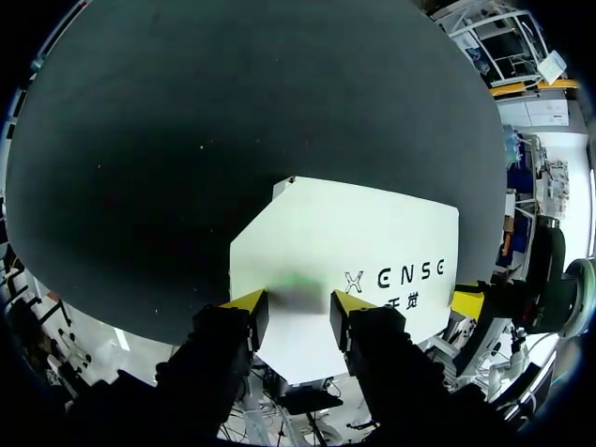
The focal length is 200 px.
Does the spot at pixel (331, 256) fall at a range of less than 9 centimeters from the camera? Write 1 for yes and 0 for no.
0
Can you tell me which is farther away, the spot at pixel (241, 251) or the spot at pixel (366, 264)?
spot at pixel (366, 264)
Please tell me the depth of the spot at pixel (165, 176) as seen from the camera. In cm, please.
12
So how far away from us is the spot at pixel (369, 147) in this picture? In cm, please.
17
